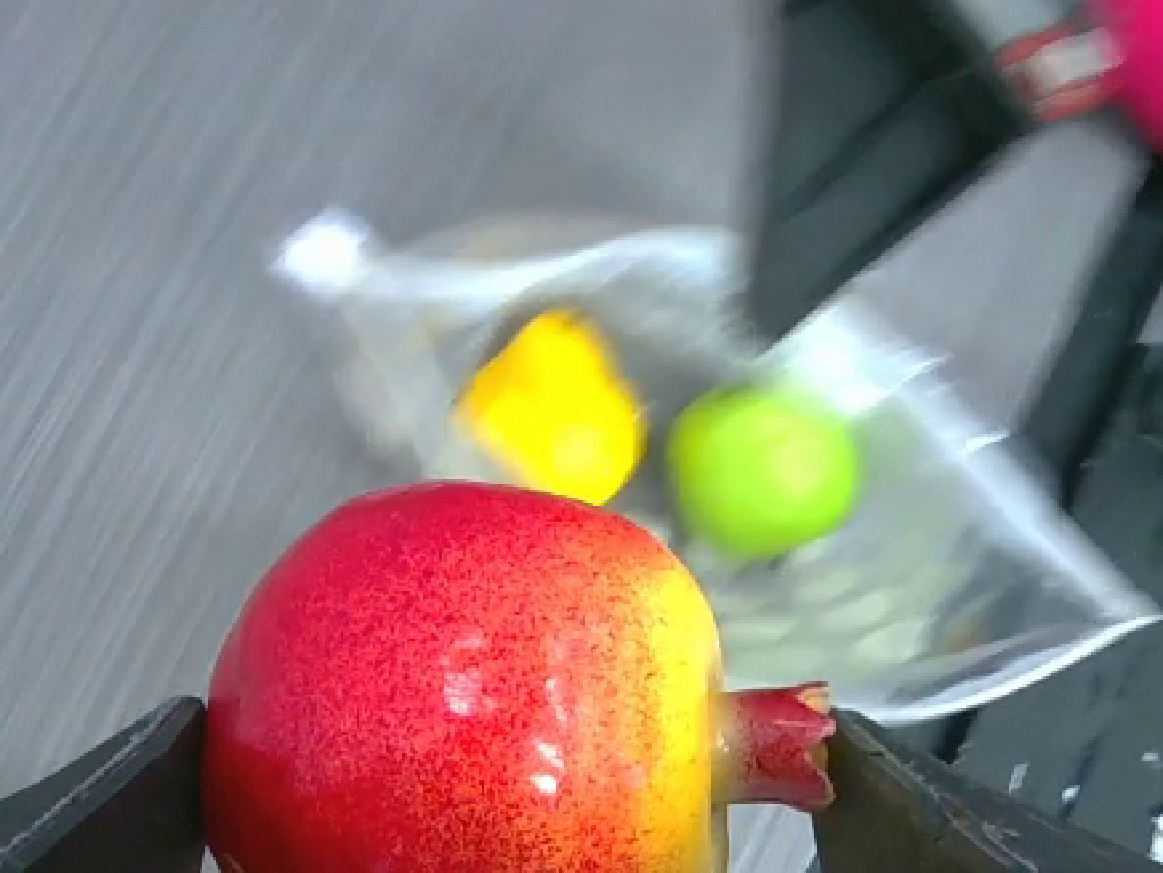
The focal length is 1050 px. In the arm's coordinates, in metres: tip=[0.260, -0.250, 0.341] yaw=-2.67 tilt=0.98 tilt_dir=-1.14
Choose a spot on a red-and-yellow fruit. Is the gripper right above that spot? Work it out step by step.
Red-and-yellow fruit: at (477, 757)
Spot straight below the gripper: (519, 724)
Error right in the picture: about -0.006 m
Error up in the picture: about -0.003 m
Picture right, in the arm's axes = (cos(yaw), sin(yaw)) = (cos(-2.67), sin(-2.67)) = (-0.891, -0.454)
Picture up, in the arm's axes = (-sin(yaw), cos(yaw)) = (0.454, -0.891)
Move = error right * picture right + error up * picture up = -0.006 * (-0.891, -0.454) + (-0.003) * (0.454, -0.891) = (0.004, 0.005) m
New position = tip + move = (0.260, -0.250) + (0.004, 0.005) = (0.264, -0.245) m
Distance to move = sqrt(0.004^2 + 0.005^2) = 0.006 m
Lined up (within 0.02 m)? 0.006 < 0.02, so yes
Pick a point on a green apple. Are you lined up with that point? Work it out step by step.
Green apple: at (762, 459)
Spot straight below the gripper: (519, 724)
Error right in the picture: about 0.107 m
Error up in the picture: about 0.096 m
Picture right, in the arm's axes = (cos(yaw), sin(yaw)) = (cos(-2.67), sin(-2.67)) = (-0.891, -0.454)
Picture up, in the arm's axes = (-sin(yaw), cos(yaw)) = (0.454, -0.891)
Move = error right * picture right + error up * picture up = 0.107 * (-0.891, -0.454) + 0.096 * (0.454, -0.891) = (-0.052, -0.134) m
New position = tip + move = (0.260, -0.250) + (-0.052, -0.134) = (0.208, -0.384) m
Distance to move = sqrt((-0.052)^2 + (-0.134)^2) = 0.144 m
Lined up (within 0.02 m)? 0.144 >= 0.02, so no
